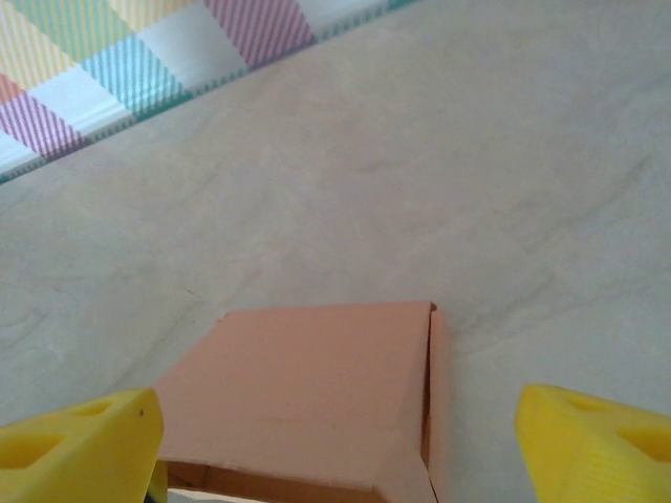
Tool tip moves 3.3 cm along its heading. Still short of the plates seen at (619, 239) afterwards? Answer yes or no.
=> No plates in this image.
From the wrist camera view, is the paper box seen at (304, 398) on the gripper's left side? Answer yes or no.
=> Yes.
